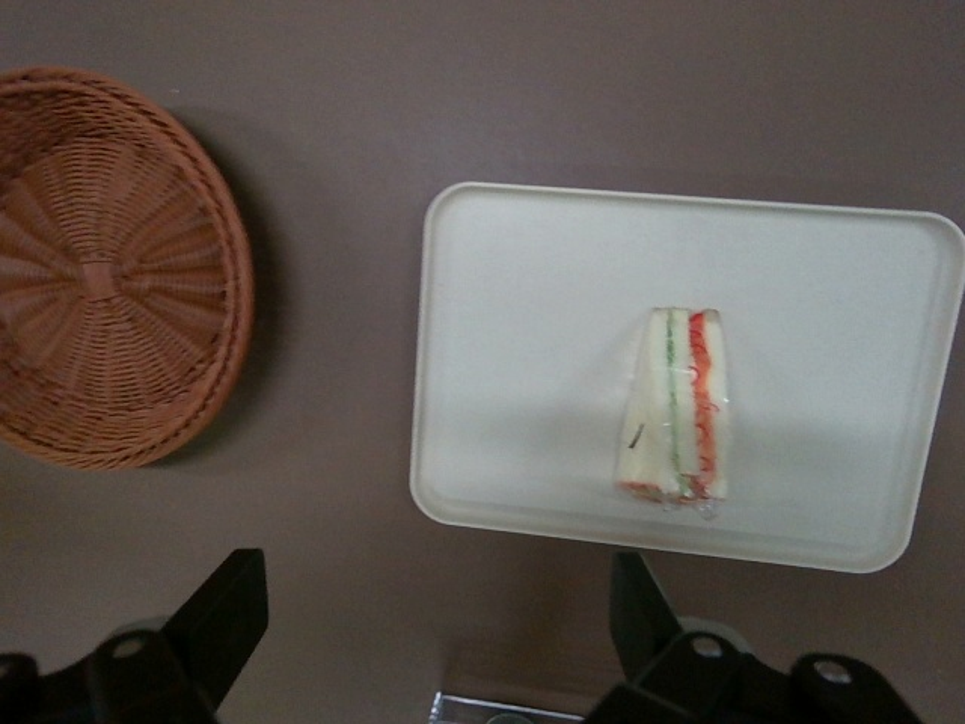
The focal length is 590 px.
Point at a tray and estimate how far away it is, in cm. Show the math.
Position in the image: (545, 279)
Opposite edges: (675, 549), (697, 198)
Size in pixels = √((697 − 675)² + (549 − 198)²) = 352 px
Actual size ≈ 26.7 cm
Distance from the camera = focal length × actual size / size in pixels = 590 × 26.7 / 352 = 44.8 cm
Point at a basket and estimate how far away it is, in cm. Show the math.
Position in the image: (128, 287)
Opposite edges: (126, 89), (126, 466)
Size in pixels = 466 − 89 = 377 px
Actual size ≈ 27.4 cm
Distance from the camera = focal length × actual size / size in pixels = 590 × 27.4 / 377 = 42.9 cm
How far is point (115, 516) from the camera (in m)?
0.520
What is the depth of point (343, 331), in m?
0.466
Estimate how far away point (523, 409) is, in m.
0.457
